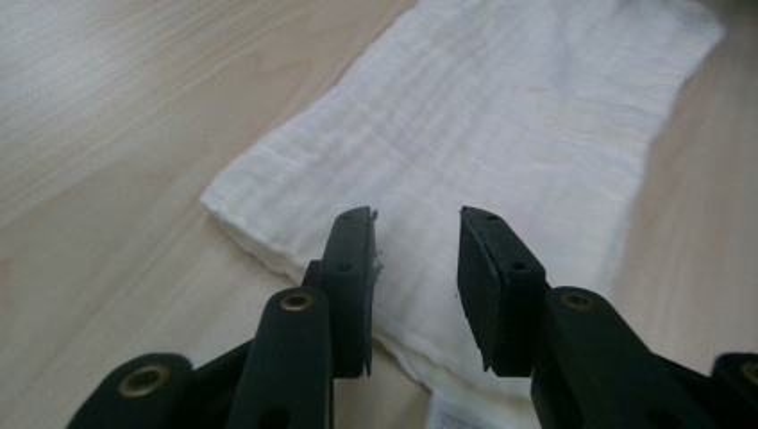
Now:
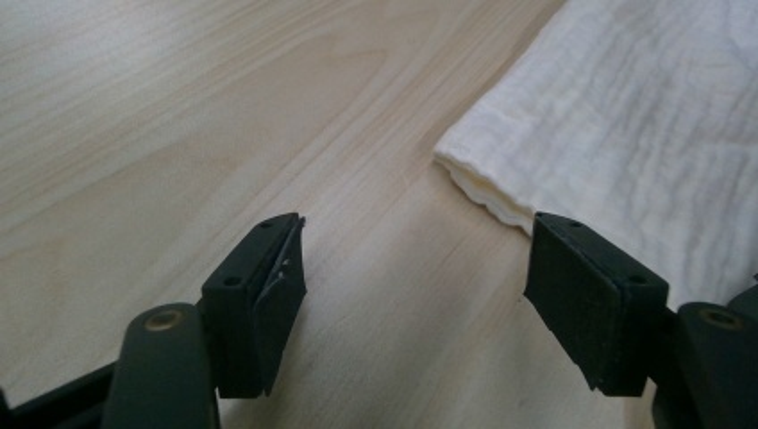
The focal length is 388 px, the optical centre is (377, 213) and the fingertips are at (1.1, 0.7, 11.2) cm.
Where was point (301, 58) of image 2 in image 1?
[231, 76]
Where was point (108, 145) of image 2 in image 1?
[50, 171]
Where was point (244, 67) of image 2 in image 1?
[177, 89]
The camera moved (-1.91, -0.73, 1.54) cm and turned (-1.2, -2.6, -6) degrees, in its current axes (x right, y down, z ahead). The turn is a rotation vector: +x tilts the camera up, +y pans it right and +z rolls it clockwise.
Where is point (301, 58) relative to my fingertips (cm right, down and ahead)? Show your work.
Match in image 1: (231, 76)
Lens distortion: small
With the camera's turn undone = (231, 76) rotated by (1.2, 2.6, 6) degrees = (265, 55)
Disparity in x = 265 - 301 = -36 px
Pixels from centre = 265 - 377 = -112 px
Depth = (focal length * move right - pixels from centre * move ahead) / disparity = (388 * (-1.91) - (-112) * 1.54) / (-36) = (-741.08 - (-172.48)) / (-36) = -568.6 / (-36) = 15.8 cm
Right of the camera = (x - centre x) * depth / focal length = (301 - 377) * 15.8 / 388 = -3.1 cm
Down from the camera = (y - centre y) * depth / focal length = (58 - 213) * 15.8 / 388 = -6.3 cm
Offset = (right, down, depth) - fingertips = (-3.1, -6.3, 15.8) - (1.1, 0.7, 11.2) = (-4.2, -7.0, 4.6) cm
Would closing now pinch that exact spot? no
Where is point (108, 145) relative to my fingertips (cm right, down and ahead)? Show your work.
Match in image 1: (50, 171)
Lens distortion: small
With the camera's turn undone = (50, 171) rotated by (1.2, 2.6, 6) degrees = (84, 132)
Disparity in x = 84 - 108 = -24 px
Pixels from centre = 84 - 377 = -293 px
Depth = (focal length * move right - pixels from centre * move ahead) / disparity = (388 * (-1.91) - (-293) * 1.54) / (-24) = (-741.08 - (-451.22)) / (-24) = -289.86 / (-24) = 12.1 cm
Right of the camera = (x - centre x) * depth / focal length = (108 - 377) * 12.1 / 388 = -8.4 cm
Down from the camera = (y - centre y) * depth / focal length = (145 - 213) * 12.1 / 388 = -2.1 cm
Offset = (right, down, depth) - fingertips = (-8.4, -2.1, 12.1) - (1.1, 0.7, 11.2) = (-9.5, -2.8, 0.9) cm
Would closing now pinch that exact spot? no
